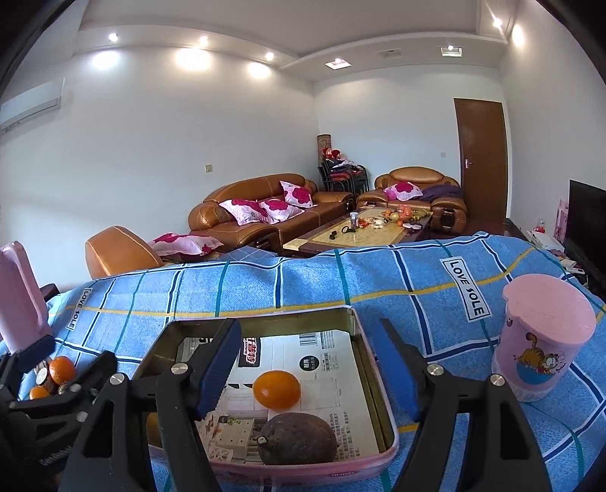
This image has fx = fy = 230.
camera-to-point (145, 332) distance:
24.9 centimetres
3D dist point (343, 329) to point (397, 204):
284.9 centimetres
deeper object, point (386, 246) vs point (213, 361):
point (386, 246)
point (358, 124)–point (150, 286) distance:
430.4 centimetres
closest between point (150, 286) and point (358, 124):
point (150, 286)
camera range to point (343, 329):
23.1 centimetres
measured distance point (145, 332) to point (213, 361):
25.8 centimetres
